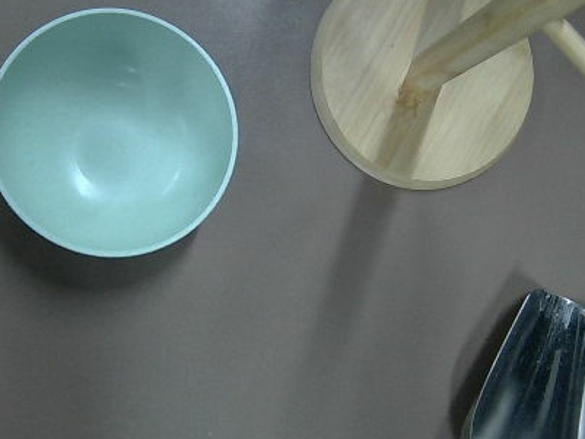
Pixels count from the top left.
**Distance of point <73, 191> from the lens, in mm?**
392 mm

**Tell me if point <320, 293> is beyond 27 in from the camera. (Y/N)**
N

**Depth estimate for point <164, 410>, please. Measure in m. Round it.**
0.41 m

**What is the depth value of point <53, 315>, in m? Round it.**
0.40 m

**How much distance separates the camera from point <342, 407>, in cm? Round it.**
43 cm

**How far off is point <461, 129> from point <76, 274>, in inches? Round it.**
10 in

